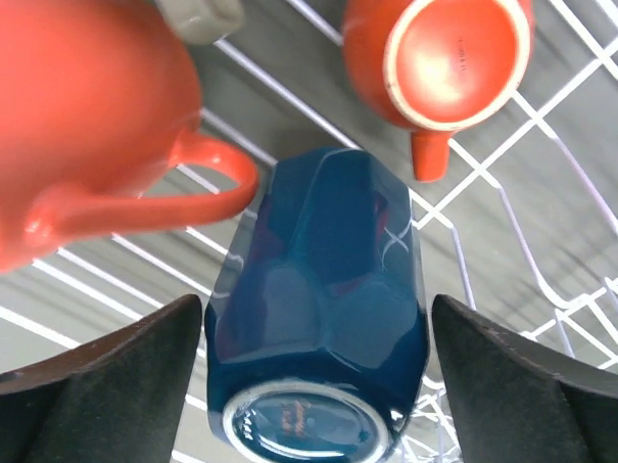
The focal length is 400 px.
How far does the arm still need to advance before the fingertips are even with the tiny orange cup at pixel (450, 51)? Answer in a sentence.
The tiny orange cup at pixel (450, 51) is 29 mm ahead.
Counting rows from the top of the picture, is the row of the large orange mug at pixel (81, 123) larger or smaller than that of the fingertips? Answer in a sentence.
The row number is smaller for the large orange mug at pixel (81, 123).
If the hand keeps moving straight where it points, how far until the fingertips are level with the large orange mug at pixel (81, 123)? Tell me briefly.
Roughly 12 mm ahead of the tips.
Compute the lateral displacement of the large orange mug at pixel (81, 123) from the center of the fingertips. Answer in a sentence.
I'd say 61 mm left.
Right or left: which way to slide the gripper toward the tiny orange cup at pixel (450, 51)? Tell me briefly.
Right.
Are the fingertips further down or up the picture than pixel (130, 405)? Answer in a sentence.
In the picture, the fingertips appear further up.
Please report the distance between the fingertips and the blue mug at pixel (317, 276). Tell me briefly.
My estimate: 35 mm.
